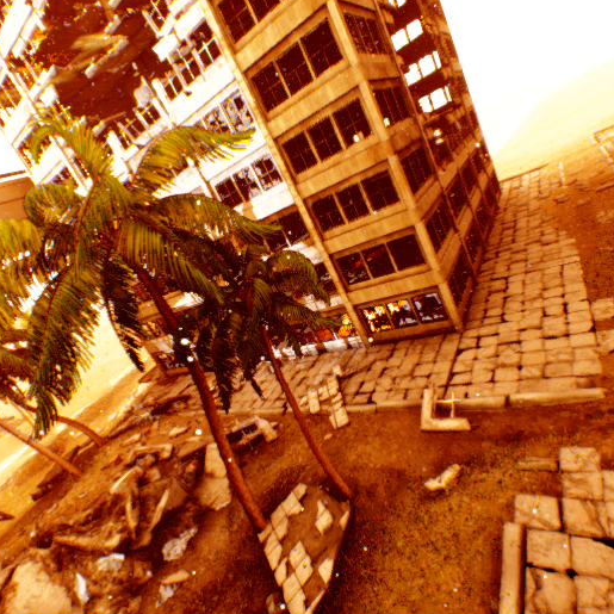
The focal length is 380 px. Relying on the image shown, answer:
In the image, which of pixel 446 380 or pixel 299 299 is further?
pixel 299 299

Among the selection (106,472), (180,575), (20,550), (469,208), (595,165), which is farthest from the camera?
(595,165)

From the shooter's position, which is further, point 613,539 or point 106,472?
point 106,472

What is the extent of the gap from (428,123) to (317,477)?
18.7 metres

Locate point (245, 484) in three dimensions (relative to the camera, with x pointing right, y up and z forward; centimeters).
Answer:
(-190, -547, 1186)

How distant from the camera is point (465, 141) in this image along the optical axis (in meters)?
28.4

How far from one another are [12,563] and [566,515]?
19.6m

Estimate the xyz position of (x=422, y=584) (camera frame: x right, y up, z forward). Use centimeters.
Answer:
(253, -606, 840)

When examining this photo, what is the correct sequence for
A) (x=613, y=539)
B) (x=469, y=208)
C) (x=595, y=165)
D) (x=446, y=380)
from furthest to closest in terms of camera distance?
(x=595, y=165), (x=469, y=208), (x=446, y=380), (x=613, y=539)

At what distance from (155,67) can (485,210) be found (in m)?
25.6

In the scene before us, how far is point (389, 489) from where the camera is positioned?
11.7 m

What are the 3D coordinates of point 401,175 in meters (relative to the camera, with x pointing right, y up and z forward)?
(3.93, 5.47, 15.78)

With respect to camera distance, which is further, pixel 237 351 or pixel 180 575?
pixel 180 575

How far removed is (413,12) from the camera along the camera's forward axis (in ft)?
107

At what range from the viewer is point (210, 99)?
1812 centimetres

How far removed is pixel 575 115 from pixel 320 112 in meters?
79.4

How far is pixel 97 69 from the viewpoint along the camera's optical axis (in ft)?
71.2

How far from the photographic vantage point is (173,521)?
14.0m

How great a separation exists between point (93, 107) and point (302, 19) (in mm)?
21230

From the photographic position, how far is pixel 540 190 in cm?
3179

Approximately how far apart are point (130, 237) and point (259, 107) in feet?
41.4

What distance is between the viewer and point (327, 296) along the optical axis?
10586mm

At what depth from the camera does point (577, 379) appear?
485 inches
